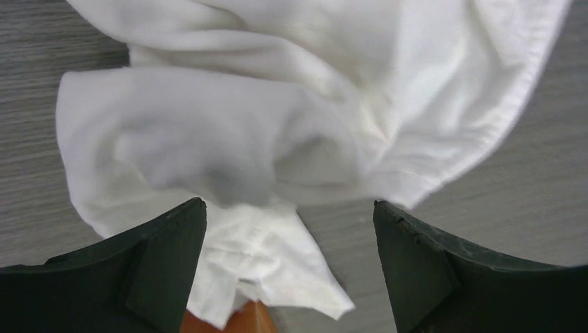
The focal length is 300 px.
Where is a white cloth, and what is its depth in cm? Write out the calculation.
Pixel: (286, 103)
Endpoints: (64, 163), (476, 163)
Apparent span = 476 − 64 = 412 px
Actual span ≈ 20.3 cm
Depth = focal length × actual span / apparent span = 300 × 20.3 / 412 = 14.8 cm
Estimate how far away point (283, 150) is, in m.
0.150
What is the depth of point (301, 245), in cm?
18.7
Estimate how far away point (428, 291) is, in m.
0.089
